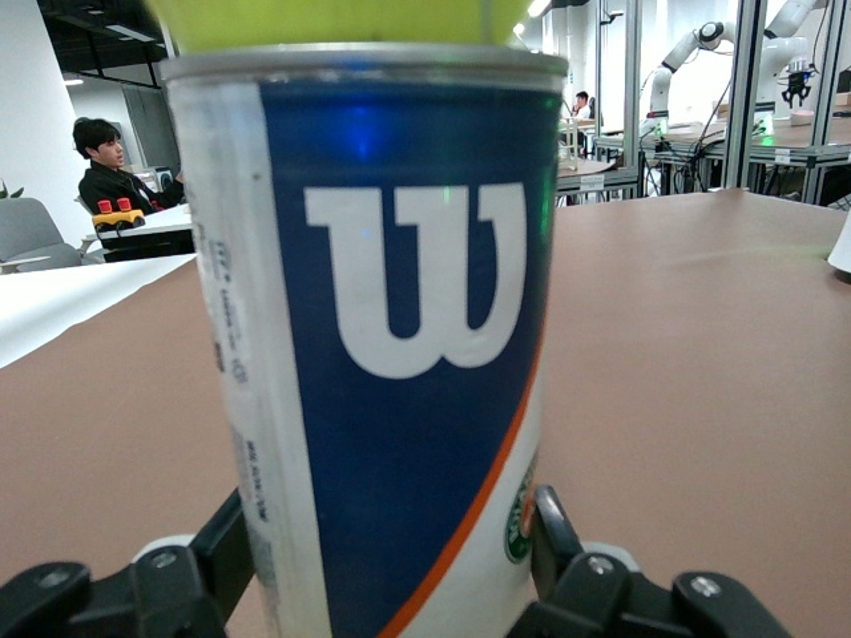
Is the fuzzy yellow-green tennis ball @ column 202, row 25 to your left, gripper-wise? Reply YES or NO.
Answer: YES
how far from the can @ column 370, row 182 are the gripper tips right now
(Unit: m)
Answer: 0.122 meters
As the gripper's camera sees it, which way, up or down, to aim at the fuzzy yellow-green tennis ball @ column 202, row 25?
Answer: Up
